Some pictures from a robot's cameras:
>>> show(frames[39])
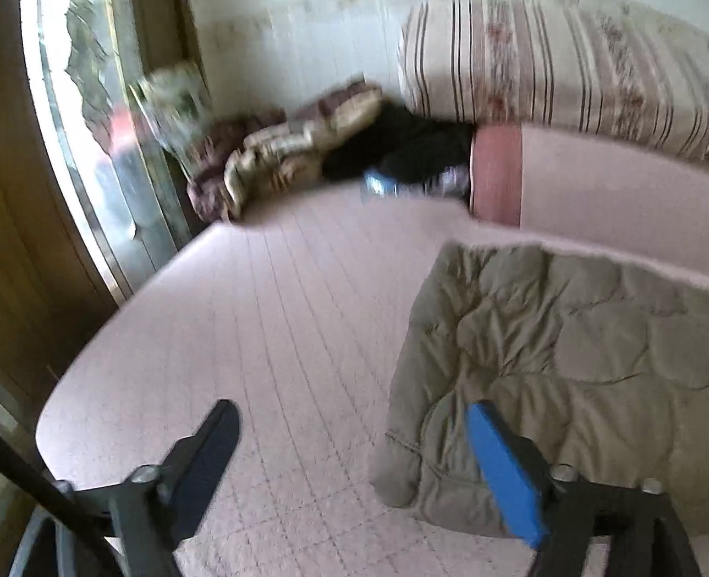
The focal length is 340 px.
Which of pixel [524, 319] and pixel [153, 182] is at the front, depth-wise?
Pixel [524, 319], by the look of it.
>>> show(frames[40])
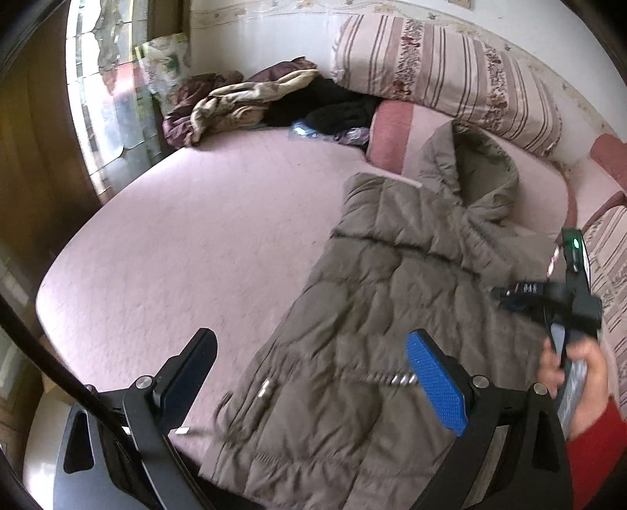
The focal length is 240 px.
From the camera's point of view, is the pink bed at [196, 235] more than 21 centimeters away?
yes
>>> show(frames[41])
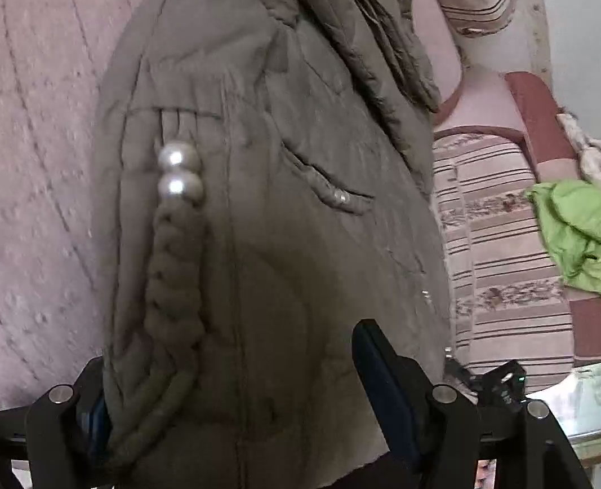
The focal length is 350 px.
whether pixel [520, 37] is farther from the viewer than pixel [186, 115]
yes
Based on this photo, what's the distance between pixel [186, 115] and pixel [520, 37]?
Approximately 127.7 centimeters.
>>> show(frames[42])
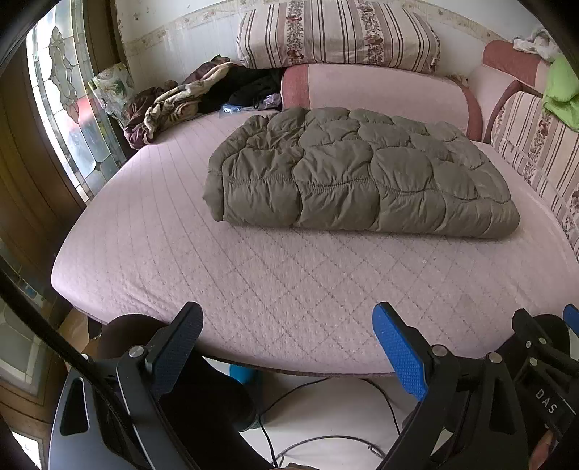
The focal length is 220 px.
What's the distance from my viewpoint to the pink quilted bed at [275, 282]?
I'd estimate 29.3 centimeters.
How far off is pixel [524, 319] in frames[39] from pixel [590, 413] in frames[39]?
It's about 11.7 centimeters.
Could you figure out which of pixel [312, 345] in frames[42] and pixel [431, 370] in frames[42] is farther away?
Pixel [312, 345] in frames[42].
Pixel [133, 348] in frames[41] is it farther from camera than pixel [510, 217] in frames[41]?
no
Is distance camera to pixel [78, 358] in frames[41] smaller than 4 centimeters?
no
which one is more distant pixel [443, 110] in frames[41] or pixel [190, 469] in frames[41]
Pixel [443, 110] in frames[41] is deeper.
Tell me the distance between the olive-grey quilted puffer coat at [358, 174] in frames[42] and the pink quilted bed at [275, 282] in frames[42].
I'd say 17.9 centimeters.
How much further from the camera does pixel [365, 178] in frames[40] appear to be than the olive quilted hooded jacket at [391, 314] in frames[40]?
Just about 16.4 centimeters.
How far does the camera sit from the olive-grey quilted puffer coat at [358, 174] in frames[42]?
Estimated at 27.1 centimeters.
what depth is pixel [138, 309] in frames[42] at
Its depth is about 27.7 centimeters.
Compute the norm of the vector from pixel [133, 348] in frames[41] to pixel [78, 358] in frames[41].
Straight line: 3.9 centimeters.
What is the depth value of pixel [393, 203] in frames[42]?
About 26.8 centimeters.
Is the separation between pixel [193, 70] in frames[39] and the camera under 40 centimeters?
no
